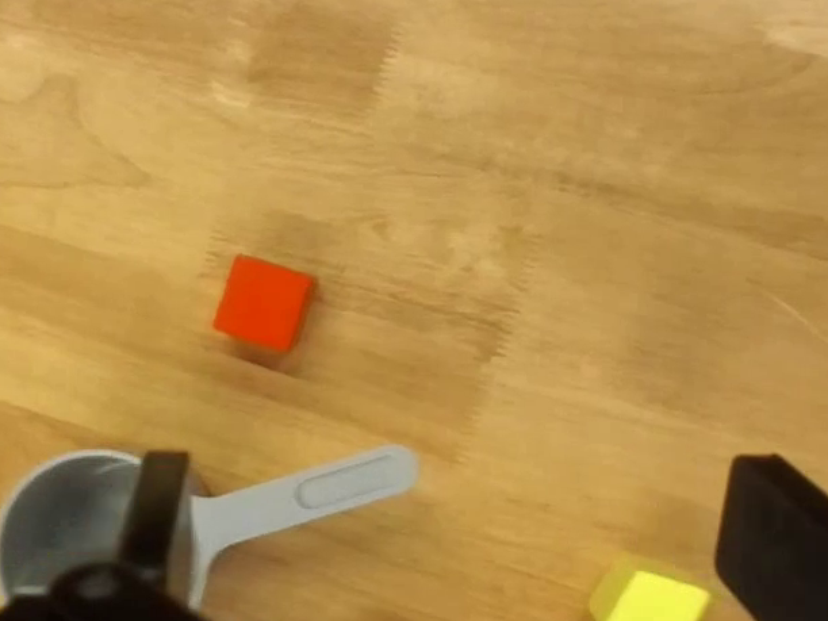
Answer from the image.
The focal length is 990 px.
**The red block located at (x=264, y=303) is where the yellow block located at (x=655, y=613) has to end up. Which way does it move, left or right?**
left

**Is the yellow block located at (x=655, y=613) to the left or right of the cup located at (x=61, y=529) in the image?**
right

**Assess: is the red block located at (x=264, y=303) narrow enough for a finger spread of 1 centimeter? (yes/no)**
no

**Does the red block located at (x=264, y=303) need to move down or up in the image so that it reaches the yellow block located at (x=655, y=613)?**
down

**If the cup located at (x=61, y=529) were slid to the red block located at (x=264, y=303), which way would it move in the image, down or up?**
up

